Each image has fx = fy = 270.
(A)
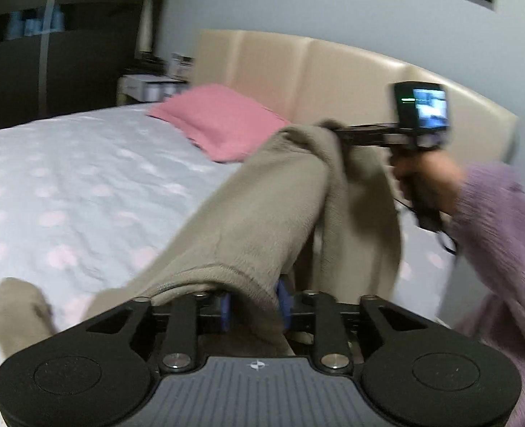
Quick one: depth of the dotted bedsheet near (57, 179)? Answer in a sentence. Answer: The distance between the lens and the dotted bedsheet near (57, 179) is 0.603 metres.
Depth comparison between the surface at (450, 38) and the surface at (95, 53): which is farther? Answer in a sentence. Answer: Of the surface at (450, 38) and the surface at (95, 53), the more distant from the viewpoint is the surface at (95, 53).
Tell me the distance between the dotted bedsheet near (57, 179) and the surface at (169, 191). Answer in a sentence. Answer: In the real scene, the dotted bedsheet near (57, 179) and the surface at (169, 191) are separated by 0.350 metres, point to point.
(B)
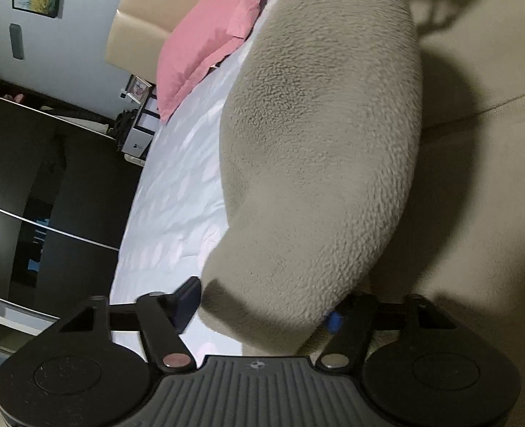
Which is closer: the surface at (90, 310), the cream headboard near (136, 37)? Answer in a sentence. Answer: Between the cream headboard near (136, 37) and the surface at (90, 310), the nearer to the camera turns out to be the surface at (90, 310).
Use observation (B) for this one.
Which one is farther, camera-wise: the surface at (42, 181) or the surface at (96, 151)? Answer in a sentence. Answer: Of the pair the surface at (42, 181) and the surface at (96, 151), the one farther out is the surface at (96, 151).
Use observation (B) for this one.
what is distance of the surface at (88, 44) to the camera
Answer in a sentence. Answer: The camera sees the surface at (88, 44) at a depth of 1.181 metres.
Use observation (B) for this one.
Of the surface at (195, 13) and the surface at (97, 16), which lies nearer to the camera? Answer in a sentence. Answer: Depth-wise, of the surface at (195, 13) and the surface at (97, 16), the nearer is the surface at (195, 13).
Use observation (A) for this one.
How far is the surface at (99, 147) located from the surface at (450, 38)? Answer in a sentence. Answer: The actual distance between the surface at (99, 147) and the surface at (450, 38) is close to 1.400 metres.
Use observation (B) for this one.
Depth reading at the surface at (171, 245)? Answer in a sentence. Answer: In camera coordinates, the surface at (171, 245) has a depth of 0.533 metres.
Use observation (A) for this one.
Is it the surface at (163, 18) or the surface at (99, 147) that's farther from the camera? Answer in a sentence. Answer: Checking the surface at (163, 18) against the surface at (99, 147), the farther from the camera turns out to be the surface at (163, 18).
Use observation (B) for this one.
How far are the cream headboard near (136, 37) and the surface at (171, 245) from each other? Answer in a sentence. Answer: The actual distance between the cream headboard near (136, 37) and the surface at (171, 245) is close to 1.221 metres.
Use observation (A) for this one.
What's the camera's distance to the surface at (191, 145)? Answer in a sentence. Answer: From the look of it, the surface at (191, 145) is 0.981 metres from the camera.
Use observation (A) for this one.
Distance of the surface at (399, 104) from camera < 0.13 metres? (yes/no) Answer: no
